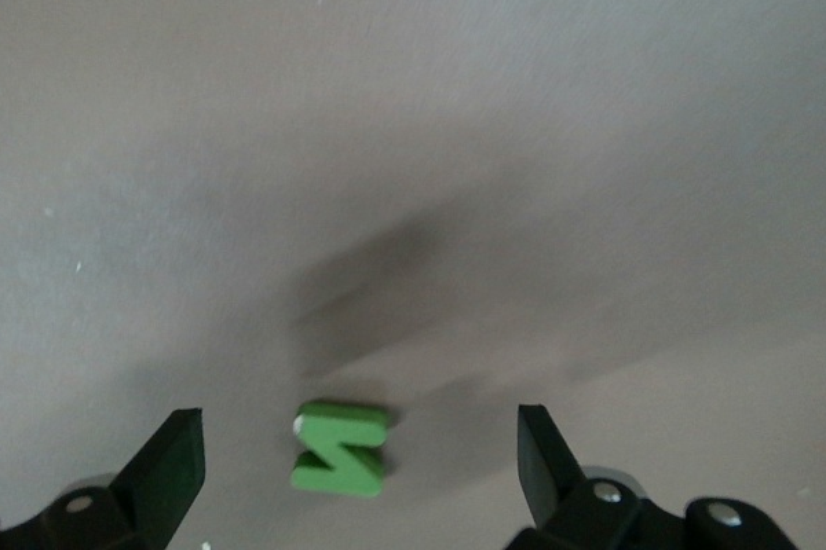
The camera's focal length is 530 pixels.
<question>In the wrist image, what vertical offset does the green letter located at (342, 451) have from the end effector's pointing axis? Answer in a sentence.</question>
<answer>Relative to where the jaws point in the wrist view, the green letter located at (342, 451) is 20 mm down.</answer>
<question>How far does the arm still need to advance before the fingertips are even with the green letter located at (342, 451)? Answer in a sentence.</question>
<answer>Along where the gripper points, the separation between its tips and the green letter located at (342, 451) is 14 mm.</answer>
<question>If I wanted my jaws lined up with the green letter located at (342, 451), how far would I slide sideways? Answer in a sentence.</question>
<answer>With respect to the gripper tips, the lateral displacement of the green letter located at (342, 451) is 7 mm to the left.</answer>
